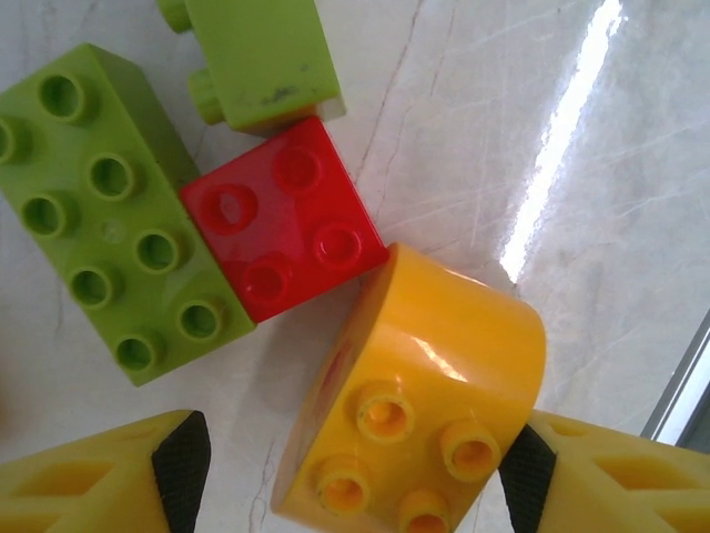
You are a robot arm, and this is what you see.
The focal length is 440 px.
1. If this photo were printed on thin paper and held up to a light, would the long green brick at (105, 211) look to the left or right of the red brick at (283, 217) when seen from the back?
right
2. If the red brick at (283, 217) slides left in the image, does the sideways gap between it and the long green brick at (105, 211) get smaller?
yes
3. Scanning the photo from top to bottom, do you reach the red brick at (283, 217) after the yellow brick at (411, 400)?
no
